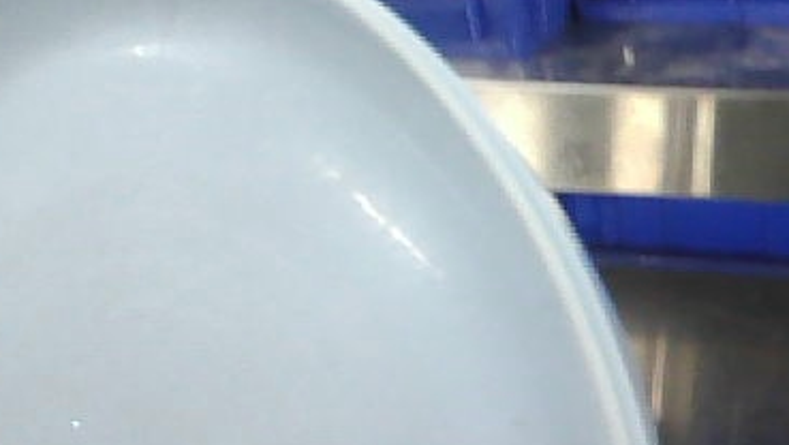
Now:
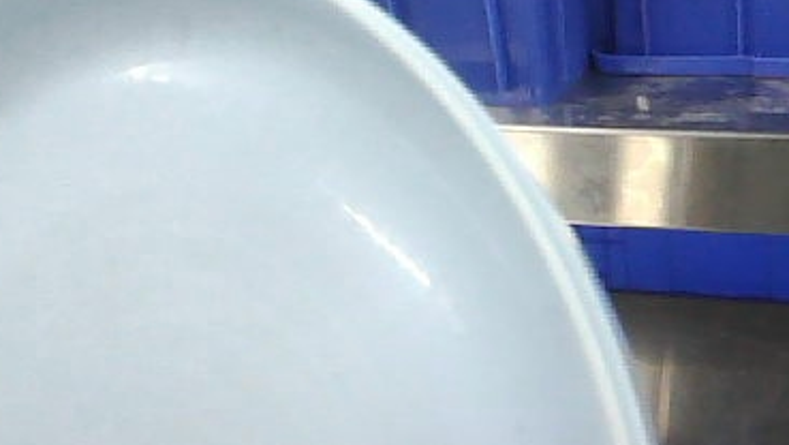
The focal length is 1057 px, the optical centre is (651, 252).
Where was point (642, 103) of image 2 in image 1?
[628, 56]
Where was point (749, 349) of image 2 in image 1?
[738, 325]
